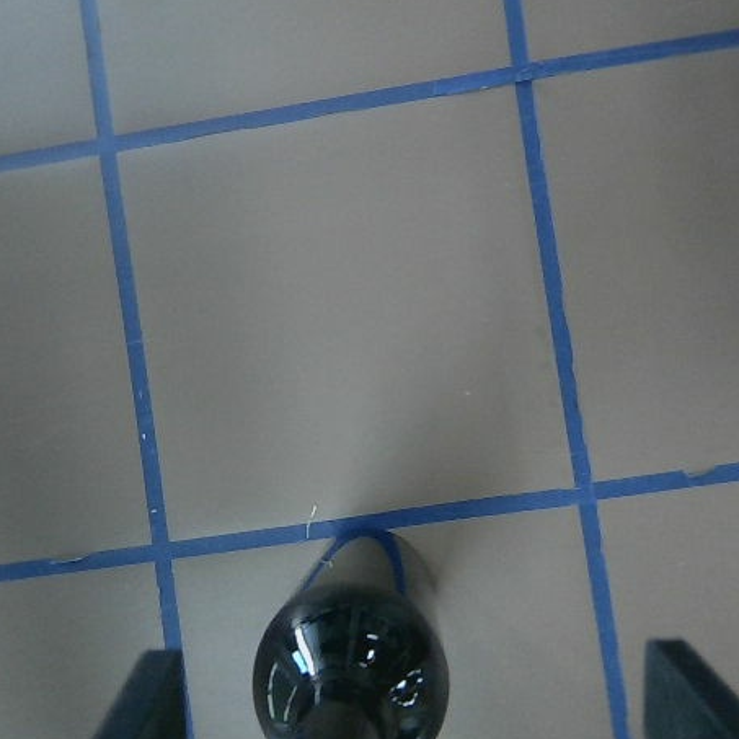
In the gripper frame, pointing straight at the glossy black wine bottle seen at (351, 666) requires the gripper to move down.
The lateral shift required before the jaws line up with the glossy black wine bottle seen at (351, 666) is 1.3 centimetres left.
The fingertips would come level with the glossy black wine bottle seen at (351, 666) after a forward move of 9.3 centimetres.
